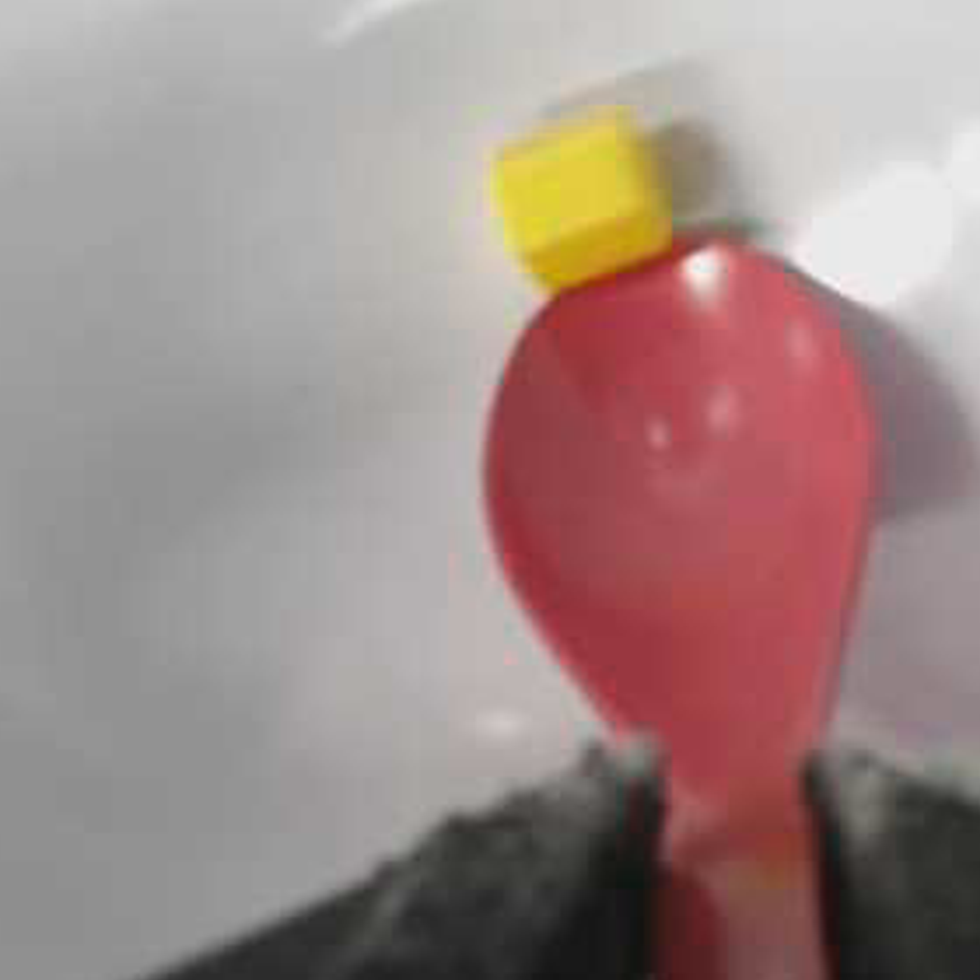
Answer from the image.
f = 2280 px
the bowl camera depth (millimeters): 225
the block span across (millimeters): 16
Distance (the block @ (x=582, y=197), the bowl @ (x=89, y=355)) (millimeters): 52
